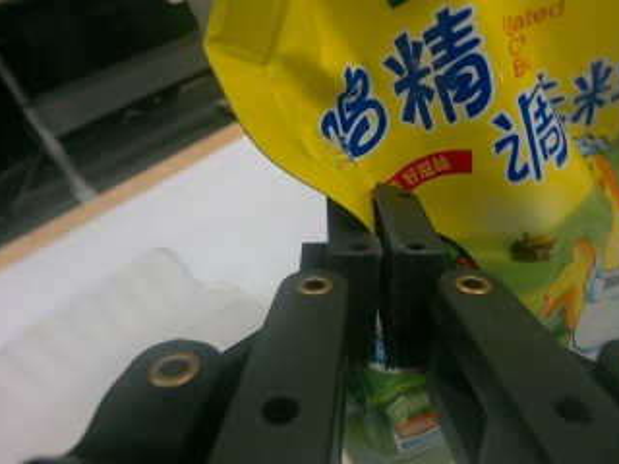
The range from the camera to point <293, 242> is 14 inches.
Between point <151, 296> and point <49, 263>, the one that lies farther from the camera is point <49, 263>.
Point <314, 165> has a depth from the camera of 4 inches.
